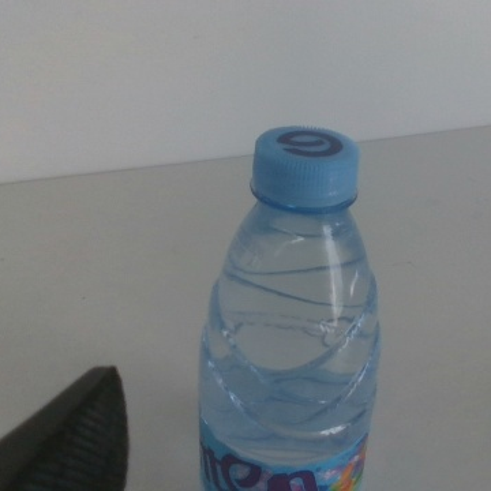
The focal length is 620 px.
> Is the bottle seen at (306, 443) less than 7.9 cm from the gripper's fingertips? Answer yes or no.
no
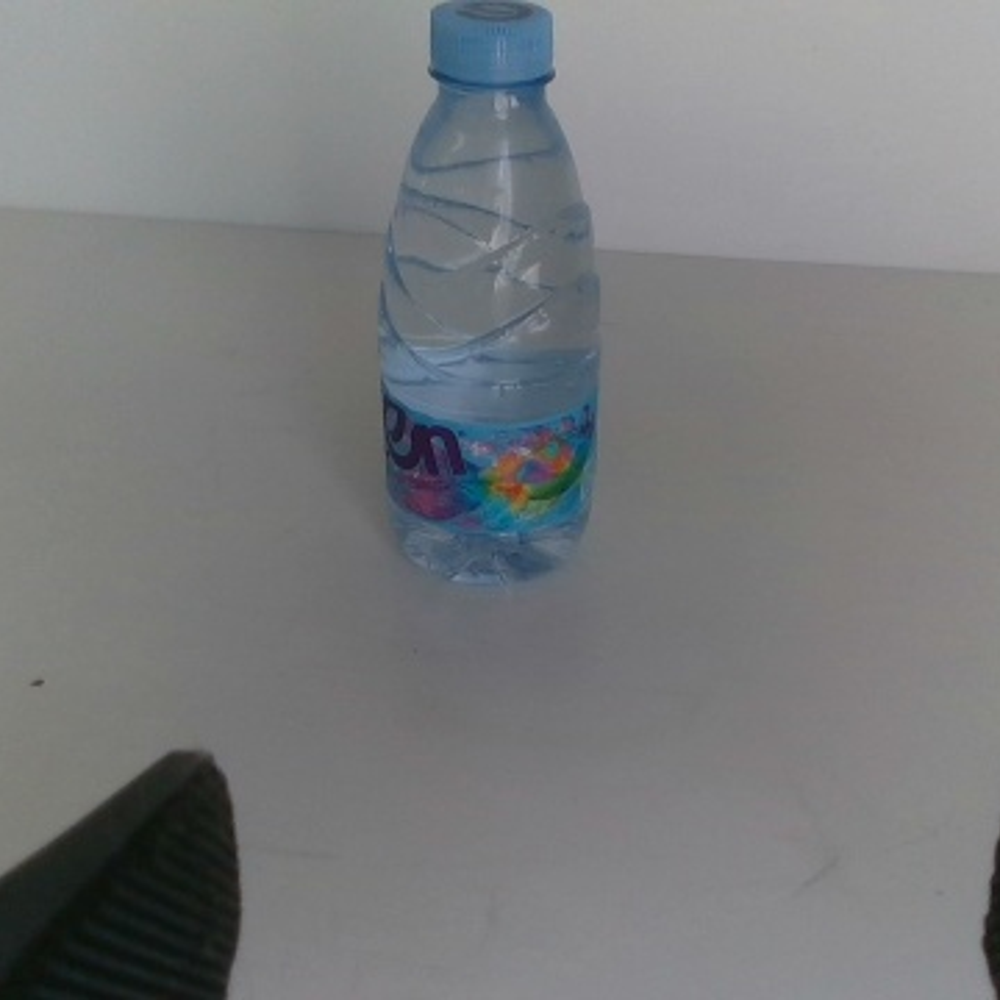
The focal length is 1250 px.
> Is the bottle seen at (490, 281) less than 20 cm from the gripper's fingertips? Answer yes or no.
no
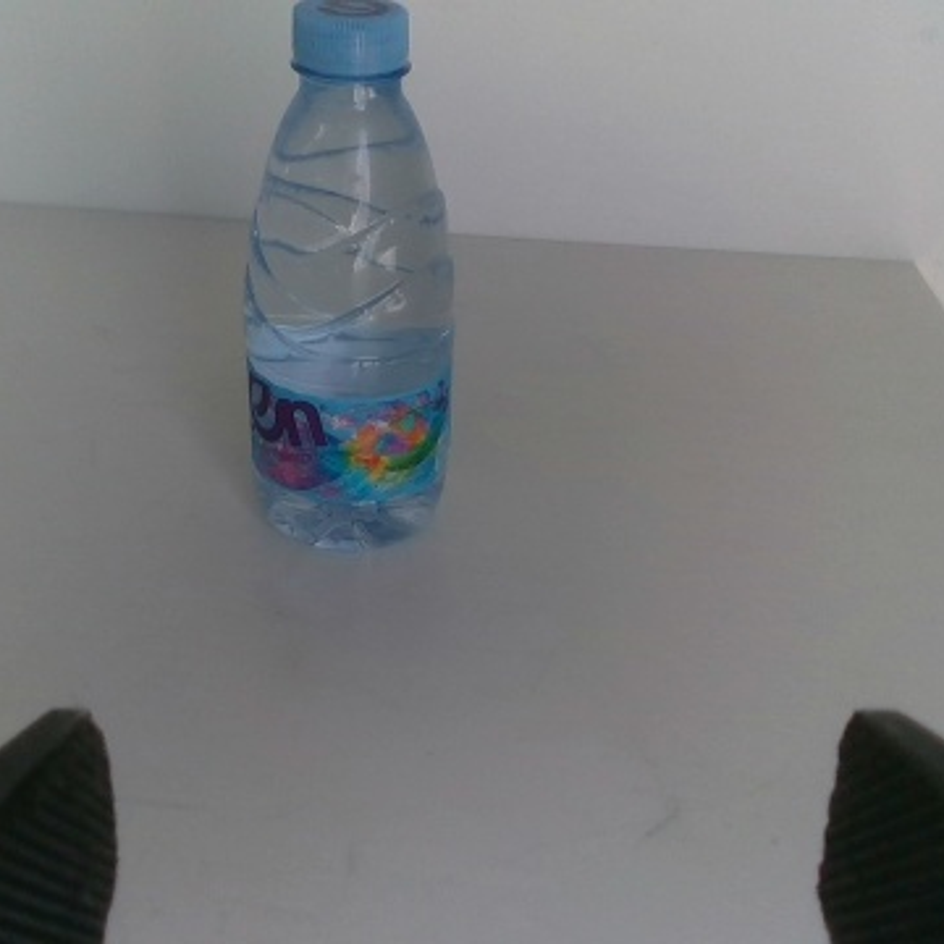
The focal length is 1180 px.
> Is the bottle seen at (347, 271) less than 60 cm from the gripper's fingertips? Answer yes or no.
yes
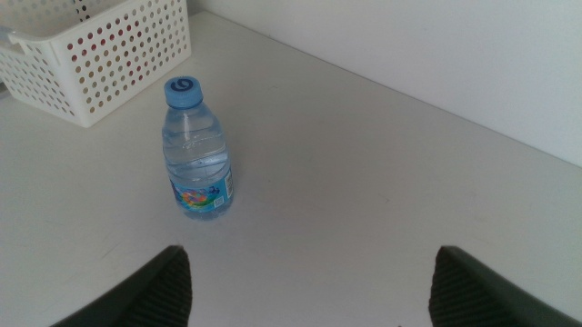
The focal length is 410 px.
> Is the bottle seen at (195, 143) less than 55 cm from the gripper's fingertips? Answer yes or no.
yes
